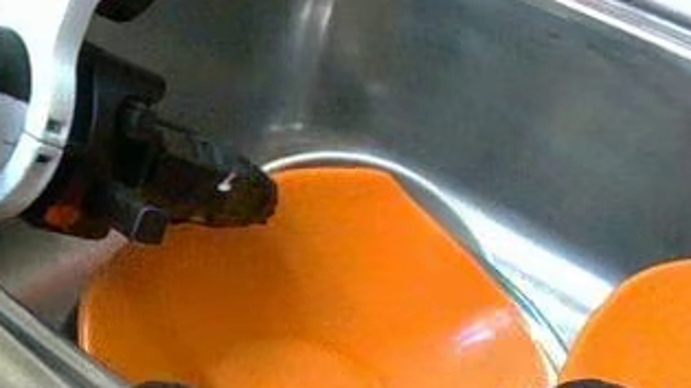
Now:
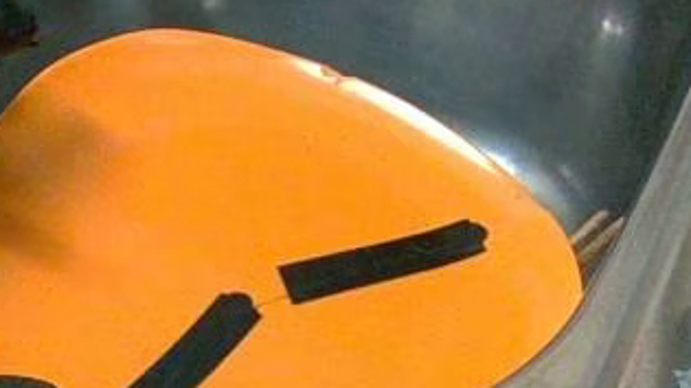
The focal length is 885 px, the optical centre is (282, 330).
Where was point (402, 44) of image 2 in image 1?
[541, 163]
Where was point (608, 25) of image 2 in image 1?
out of view
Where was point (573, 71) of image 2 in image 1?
out of view
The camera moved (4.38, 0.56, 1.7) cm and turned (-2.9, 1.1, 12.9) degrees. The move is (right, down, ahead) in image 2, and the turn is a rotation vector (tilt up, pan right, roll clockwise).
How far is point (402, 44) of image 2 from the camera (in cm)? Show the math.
In image 1: (541, 163)
Lens distortion: small
With the camera's turn undone = (541, 163) rotated by (2.9, -1.1, -12.9) degrees = (477, 65)
Shift in x = 477 - 402 = 75 px
Pixels from centre = 477 - 282 = 195 px
Depth = (focal length * move right - pixels from centre * move ahead) / shift = (885 * 4.38 - 195 * 1.7) / 75 = (3876.3 - 331.5) / 75 = 3544.8 / 75 = 47.3 cm
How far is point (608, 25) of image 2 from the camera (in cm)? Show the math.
In image 1: out of view, so can't triangulate
Estimated depth: about 39.7 cm
